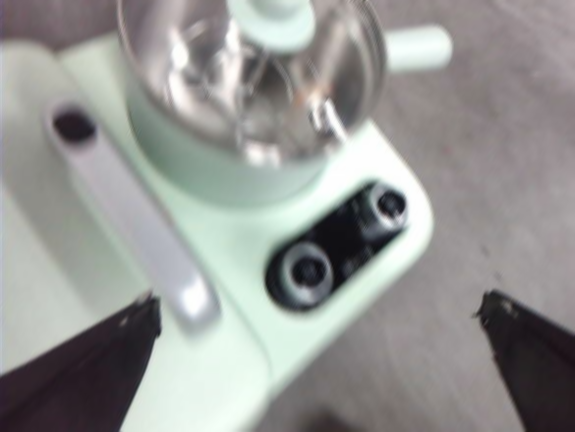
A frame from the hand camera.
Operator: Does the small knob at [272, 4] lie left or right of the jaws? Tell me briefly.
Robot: In this image, the small knob at [272, 4] sits on the gripper's left.
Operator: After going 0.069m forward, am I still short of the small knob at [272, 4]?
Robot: Yes
